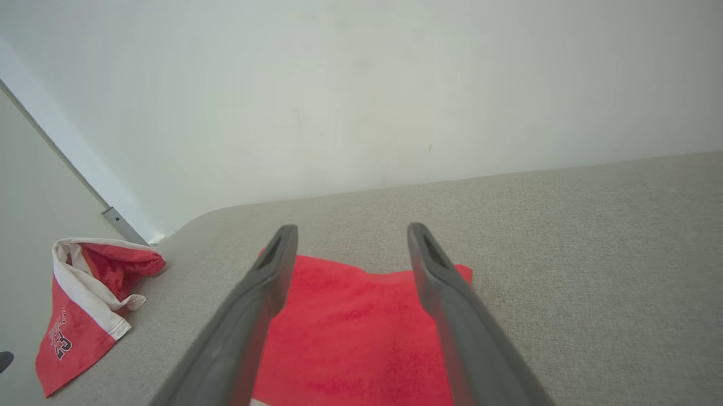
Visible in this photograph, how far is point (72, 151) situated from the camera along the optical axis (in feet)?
3.019

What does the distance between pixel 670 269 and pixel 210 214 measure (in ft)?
2.581

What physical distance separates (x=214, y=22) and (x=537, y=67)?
61.1 cm

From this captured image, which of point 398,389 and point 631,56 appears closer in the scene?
point 398,389

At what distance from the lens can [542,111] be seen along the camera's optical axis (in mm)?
453

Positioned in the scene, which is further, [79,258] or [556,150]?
[556,150]

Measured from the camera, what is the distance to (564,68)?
1.341 feet

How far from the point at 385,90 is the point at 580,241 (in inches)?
16.12

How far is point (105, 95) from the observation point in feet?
2.537

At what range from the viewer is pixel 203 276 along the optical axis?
1.351 feet

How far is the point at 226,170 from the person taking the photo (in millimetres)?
784

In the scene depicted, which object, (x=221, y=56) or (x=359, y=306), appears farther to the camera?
(x=221, y=56)

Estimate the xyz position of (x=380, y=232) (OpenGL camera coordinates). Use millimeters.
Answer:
(25, -9, -362)

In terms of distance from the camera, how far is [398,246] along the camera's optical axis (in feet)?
1.072

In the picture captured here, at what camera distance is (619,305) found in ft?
0.648

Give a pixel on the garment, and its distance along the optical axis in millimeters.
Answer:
(350,332), 213 millimeters

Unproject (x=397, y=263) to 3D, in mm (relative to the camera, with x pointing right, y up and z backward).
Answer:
(40, -42, -303)

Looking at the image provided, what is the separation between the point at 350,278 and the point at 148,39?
777 millimetres
